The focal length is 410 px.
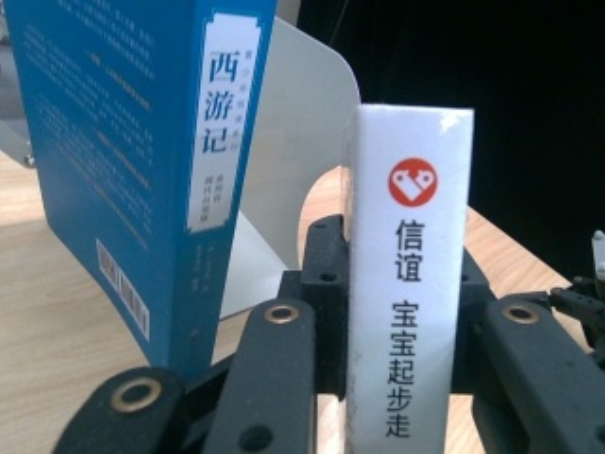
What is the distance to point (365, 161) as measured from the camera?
6.6cm

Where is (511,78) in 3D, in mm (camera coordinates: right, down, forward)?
(540, -384, 1017)

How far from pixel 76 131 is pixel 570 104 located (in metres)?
1.029

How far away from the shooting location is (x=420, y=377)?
74 mm

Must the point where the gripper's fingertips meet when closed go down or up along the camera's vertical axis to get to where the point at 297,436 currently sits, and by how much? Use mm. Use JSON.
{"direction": "down", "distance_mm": 17}

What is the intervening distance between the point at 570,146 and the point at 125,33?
3.386ft

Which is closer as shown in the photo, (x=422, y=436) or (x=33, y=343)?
(x=422, y=436)

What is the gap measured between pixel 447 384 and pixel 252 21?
4.62 inches

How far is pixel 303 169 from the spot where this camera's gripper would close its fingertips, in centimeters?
19.7

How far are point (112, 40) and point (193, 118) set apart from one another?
2.10 inches

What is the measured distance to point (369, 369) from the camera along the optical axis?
7.4 centimetres

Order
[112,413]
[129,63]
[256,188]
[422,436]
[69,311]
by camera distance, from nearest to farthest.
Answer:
[112,413] < [422,436] < [129,63] < [69,311] < [256,188]

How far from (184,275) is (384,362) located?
0.131 meters

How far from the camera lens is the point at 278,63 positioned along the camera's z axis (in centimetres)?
30.1

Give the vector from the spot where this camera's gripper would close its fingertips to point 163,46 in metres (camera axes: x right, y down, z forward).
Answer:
(-0.063, -0.066, 0.023)

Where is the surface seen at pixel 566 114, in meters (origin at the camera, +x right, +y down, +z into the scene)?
(0.617, -0.264, 0.910)

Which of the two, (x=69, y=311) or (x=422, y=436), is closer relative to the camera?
(x=422, y=436)

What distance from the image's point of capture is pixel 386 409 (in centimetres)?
7.6

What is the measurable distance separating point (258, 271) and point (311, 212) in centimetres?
10.5

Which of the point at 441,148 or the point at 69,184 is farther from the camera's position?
the point at 69,184

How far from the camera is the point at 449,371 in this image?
0.240 feet

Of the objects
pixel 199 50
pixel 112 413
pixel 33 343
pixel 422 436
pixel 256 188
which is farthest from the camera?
pixel 256 188

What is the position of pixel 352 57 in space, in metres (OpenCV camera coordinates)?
(0.180, -0.602, 1.447)

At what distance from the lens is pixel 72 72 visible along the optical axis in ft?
0.645

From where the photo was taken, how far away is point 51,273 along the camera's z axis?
28.7 centimetres

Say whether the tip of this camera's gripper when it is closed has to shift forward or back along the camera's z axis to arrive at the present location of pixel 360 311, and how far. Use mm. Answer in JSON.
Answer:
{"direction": "back", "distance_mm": 41}

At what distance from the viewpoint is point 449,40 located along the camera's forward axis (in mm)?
1170
